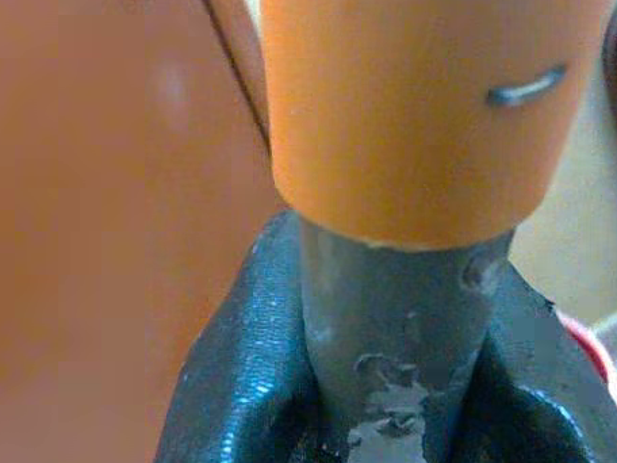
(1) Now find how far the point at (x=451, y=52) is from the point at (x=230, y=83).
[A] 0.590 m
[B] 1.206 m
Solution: A
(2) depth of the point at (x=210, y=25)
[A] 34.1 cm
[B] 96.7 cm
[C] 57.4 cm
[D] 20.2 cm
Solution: C
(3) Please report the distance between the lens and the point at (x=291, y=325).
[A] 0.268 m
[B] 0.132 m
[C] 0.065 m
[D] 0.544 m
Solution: C
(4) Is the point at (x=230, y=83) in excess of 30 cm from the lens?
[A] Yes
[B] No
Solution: A
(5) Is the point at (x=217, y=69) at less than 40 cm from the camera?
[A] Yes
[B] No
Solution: B
